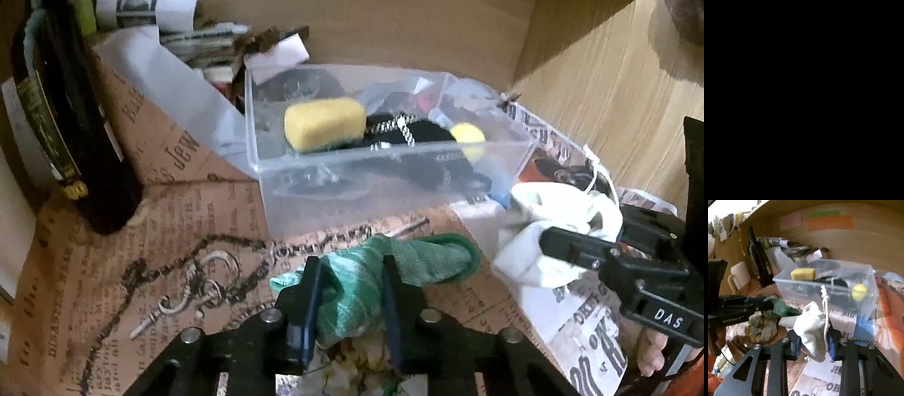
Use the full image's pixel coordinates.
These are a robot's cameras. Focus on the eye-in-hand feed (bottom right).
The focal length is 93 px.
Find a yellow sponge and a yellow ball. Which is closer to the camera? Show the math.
Yellow sponge: pixel (803, 273), depth ~ 23.9 cm
Yellow ball: pixel (858, 291), depth ~ 15.5 cm
Comparison: 15.5 < 23.9
Closer to the camera: yellow ball
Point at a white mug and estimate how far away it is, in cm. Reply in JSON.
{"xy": [739, 275], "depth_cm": 29.8}
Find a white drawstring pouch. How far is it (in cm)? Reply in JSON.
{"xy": [811, 329], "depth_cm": 8.2}
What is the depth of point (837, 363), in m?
0.123
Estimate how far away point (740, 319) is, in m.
0.107
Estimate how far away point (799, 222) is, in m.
0.331
